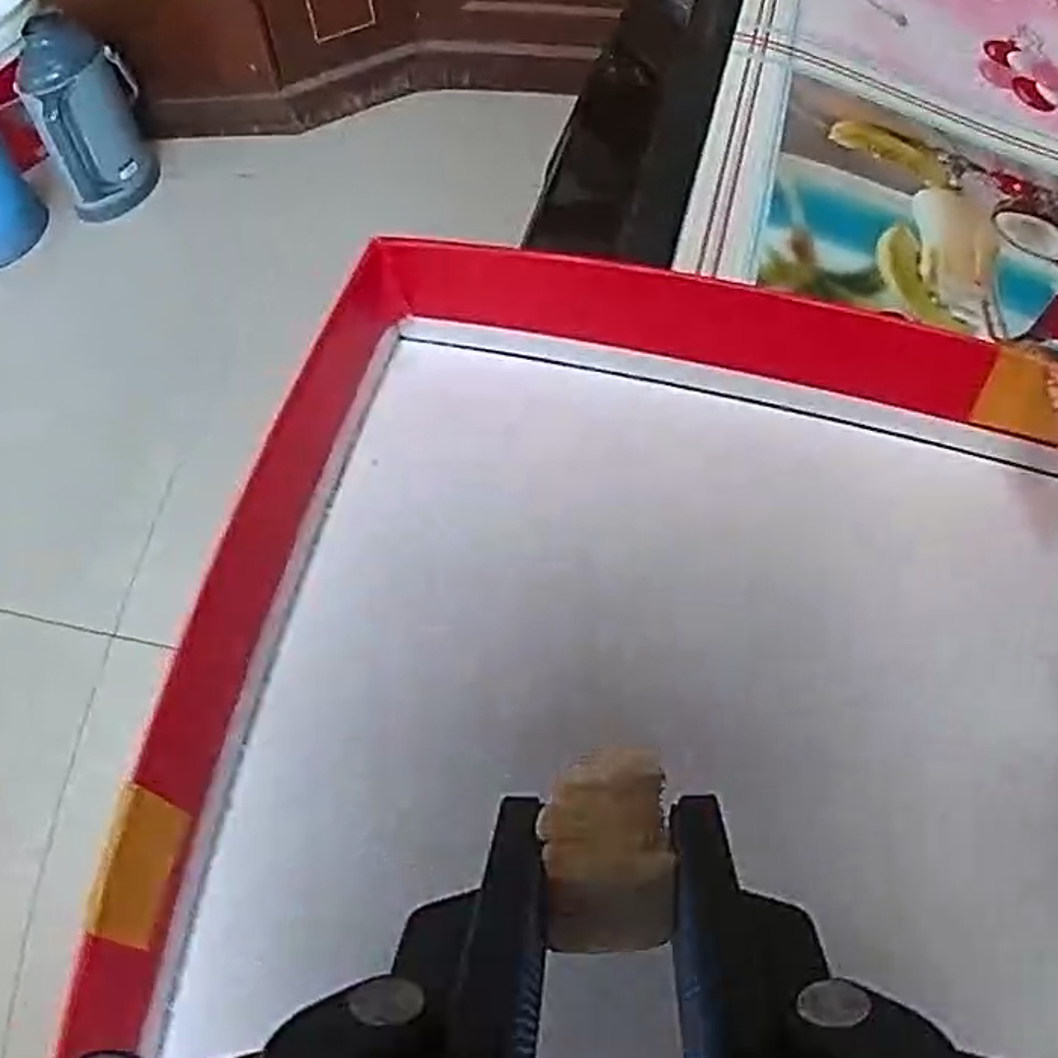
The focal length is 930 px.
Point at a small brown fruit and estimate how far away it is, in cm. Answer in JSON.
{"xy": [605, 865], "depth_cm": 10.4}
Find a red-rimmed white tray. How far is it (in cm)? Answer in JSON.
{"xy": [612, 321], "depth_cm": 18.1}
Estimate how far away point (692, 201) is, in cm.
21.8
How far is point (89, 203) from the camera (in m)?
1.241
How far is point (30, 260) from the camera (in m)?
1.243
